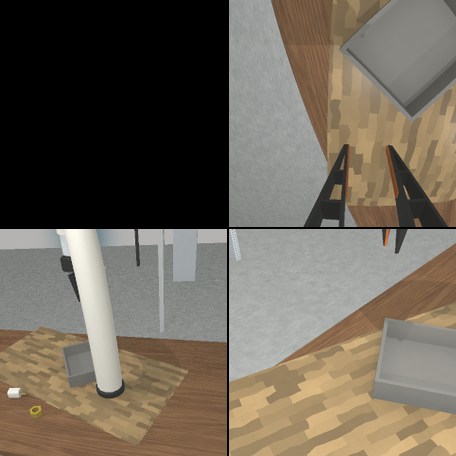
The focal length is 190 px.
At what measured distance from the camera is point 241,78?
3.974 feet

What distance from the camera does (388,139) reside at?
13.92 inches

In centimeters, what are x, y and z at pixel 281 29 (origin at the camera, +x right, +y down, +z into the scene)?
(-9.8, -13.2, 27.9)

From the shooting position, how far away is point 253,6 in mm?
1008

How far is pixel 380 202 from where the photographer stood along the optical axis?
431mm

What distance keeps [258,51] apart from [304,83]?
101.0 centimetres

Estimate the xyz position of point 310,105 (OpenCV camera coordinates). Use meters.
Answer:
(-0.055, -0.014, 0.332)

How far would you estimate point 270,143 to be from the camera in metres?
1.419

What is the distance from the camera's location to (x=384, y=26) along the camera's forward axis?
26.8 cm

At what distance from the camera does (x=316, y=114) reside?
1.112 feet

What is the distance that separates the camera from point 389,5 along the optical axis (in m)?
0.220

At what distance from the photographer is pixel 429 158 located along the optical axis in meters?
0.372

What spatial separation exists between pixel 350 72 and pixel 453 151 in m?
0.275

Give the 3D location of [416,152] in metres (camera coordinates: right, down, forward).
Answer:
(0.149, 0.079, 0.365)
